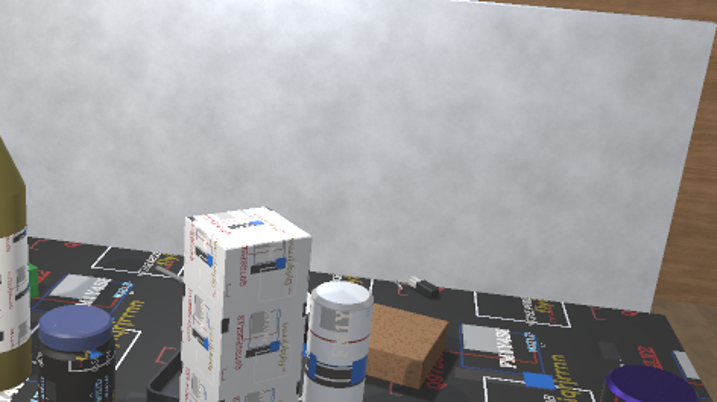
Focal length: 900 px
<question>Between the box located at [240, 339] and pixel [254, 100], which is nearer the lens? Reply in plain English.</question>
<answer>Comparing pixel [254, 100] with the box located at [240, 339], the nearer to the camera is the box located at [240, 339].</answer>
<question>Next: the jar located at [76, 380] or pixel [556, 59], which is closer to the camera? Reply in plain English.</question>
<answer>In this photo, of the jar located at [76, 380] and pixel [556, 59], the one closer to the camera is the jar located at [76, 380].</answer>
<question>I'd like the distance from the camera to pixel [489, 182]. Reply in plain English.</question>
<answer>From the viewpoint of this photo, pixel [489, 182] is 1.166 metres away.</answer>
<question>Does pixel [31, 267] appear deeper in the image than pixel [52, 246]?</question>
<answer>No.</answer>
<question>What's the camera depth reading for pixel [295, 320]? Reply in plain English.</question>
<answer>In this image, the depth of pixel [295, 320] is roughly 0.653 metres.</answer>
<question>Say the depth of pixel [11, 184]. Reply in plain English.</question>
<answer>The distance from the camera to pixel [11, 184] is 0.750 metres.</answer>
<question>Quick check: how far is pixel [295, 320] from the jar located at [76, 380]? Reply in plain English.</question>
<answer>As the crow flies, pixel [295, 320] to the jar located at [76, 380] is 0.183 metres.</answer>
